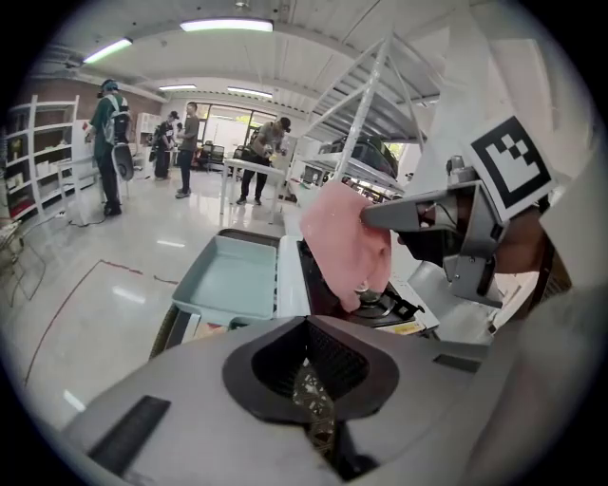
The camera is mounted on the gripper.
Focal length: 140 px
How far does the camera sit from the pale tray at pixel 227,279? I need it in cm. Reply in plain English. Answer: In this image, the depth of the pale tray at pixel 227,279 is roughly 27.1 cm.
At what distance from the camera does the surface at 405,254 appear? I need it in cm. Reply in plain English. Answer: The camera is separated from the surface at 405,254 by 74.2 cm.
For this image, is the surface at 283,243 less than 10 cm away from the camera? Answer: no
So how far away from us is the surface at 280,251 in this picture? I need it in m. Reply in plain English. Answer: The surface at 280,251 appears at a camera distance of 0.302 m.
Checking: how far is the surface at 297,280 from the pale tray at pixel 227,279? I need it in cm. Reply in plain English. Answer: From the surface at 297,280 to the pale tray at pixel 227,279 it is 15.7 cm.
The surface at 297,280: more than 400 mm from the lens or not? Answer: no
